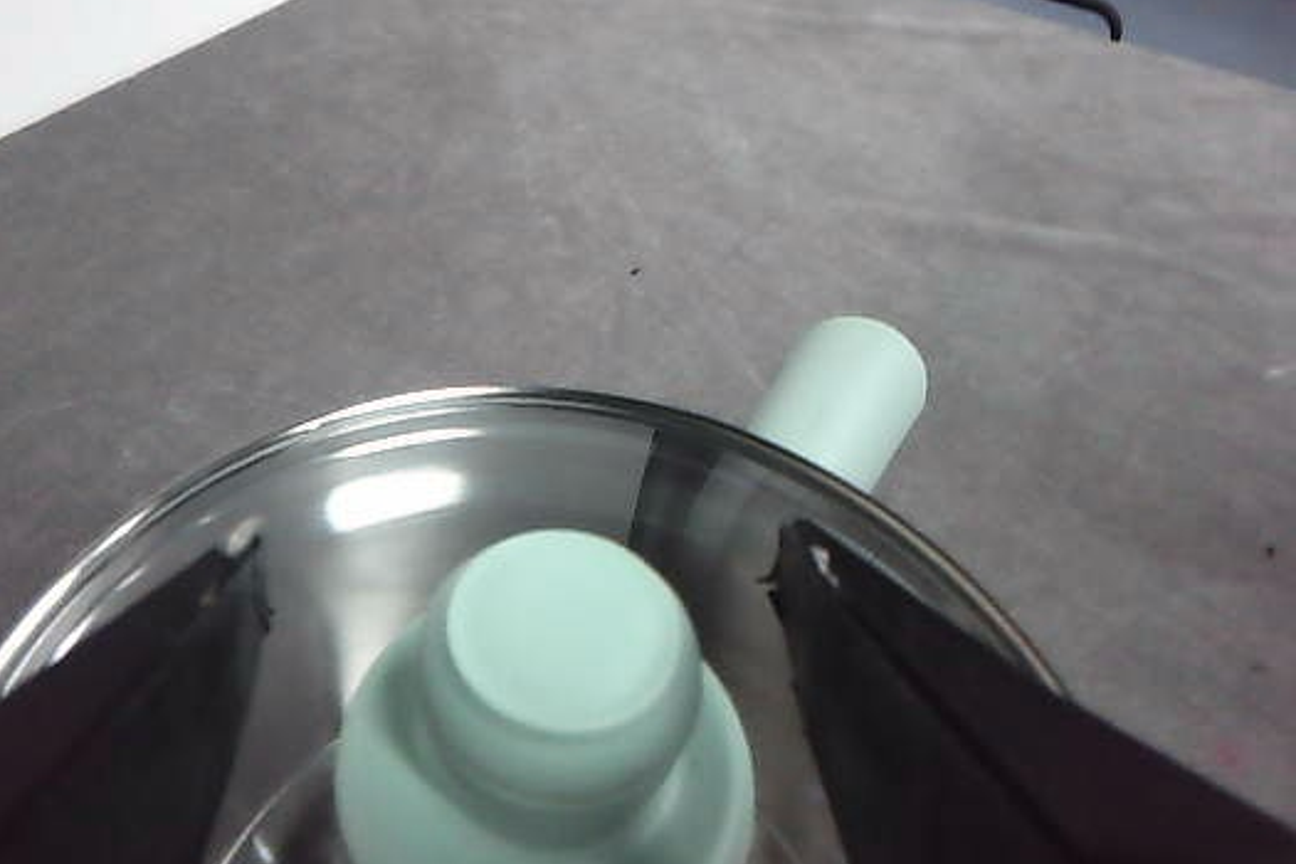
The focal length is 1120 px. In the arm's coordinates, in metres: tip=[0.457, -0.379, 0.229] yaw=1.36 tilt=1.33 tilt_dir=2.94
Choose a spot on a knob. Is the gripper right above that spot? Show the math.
Knob: at (554, 648)
Where the gripper would land: (534, 587)
Error right in the picture ≈ 0.001 m
Error up in the picture ≈ -0.007 m
Picture right, in the arm's axes = (cos(yaw), sin(yaw)) = (cos(1.36), sin(1.36)) = (0.209, 0.978)
Picture up, in the arm's axes = (-sin(yaw), cos(yaw)) = (-0.978, 0.209)
Move = error right * picture right + error up * picture up = 0.001 * (0.209, 0.978) + (-0.007) * (-0.978, 0.209) = (0.007, 0.000) m
New position = tip + move = (0.457, -0.379) + (0.007, 0.000) = (0.464, -0.379) m
Length of the move = sqrt(0.007^2 + 0.000^2) = 0.007 m
Lined up (within 0.02 m)? 0.007 < 0.02, so yes
